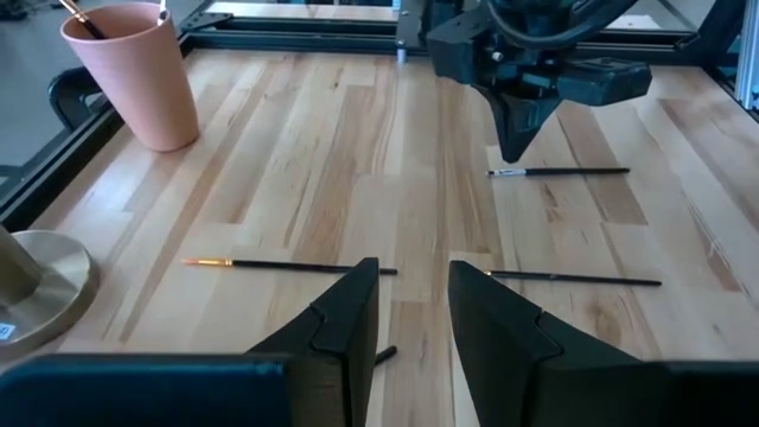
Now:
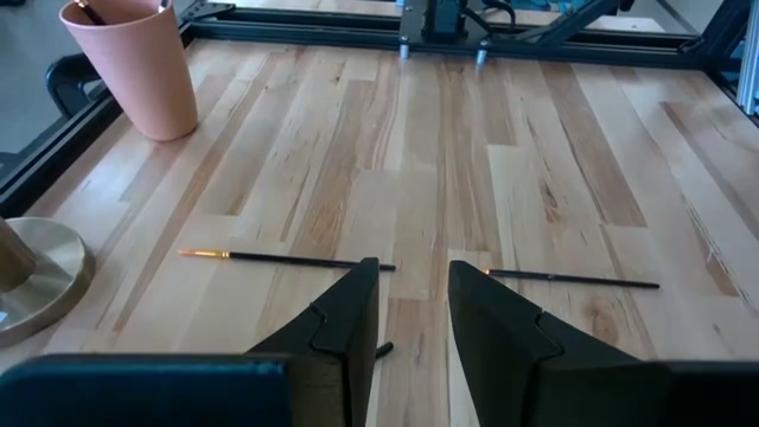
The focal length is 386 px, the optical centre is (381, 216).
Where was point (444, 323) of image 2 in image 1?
[447, 325]
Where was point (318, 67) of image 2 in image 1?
[316, 73]
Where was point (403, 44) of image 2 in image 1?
[400, 48]
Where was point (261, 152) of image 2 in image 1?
[262, 159]
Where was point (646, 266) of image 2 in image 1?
[648, 263]
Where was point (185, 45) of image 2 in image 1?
[184, 56]
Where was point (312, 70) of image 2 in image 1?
[310, 77]
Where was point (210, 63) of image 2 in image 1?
[209, 73]
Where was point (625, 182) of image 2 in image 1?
[625, 179]
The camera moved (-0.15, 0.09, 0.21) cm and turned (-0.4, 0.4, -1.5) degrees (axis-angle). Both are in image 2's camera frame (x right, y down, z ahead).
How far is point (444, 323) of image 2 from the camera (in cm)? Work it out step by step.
Same point in image 1: (447, 325)
Lens distortion: small
Without the rotation = (447, 325) rotated by (0.4, -0.4, 1.5) degrees = (441, 324)
Parallax in x = 441 - 444 = -3 px, too small to triangulate
Depth: about 26.9 cm
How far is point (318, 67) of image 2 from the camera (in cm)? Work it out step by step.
Same point in image 1: (316, 73)
Lens distortion: small
Without the rotation = (316, 73) rotated by (0.4, -0.4, 1.5) degrees = (317, 68)
Parallax in x = 317 - 318 = -1 px, too small to triangulate
Depth: about 51.4 cm
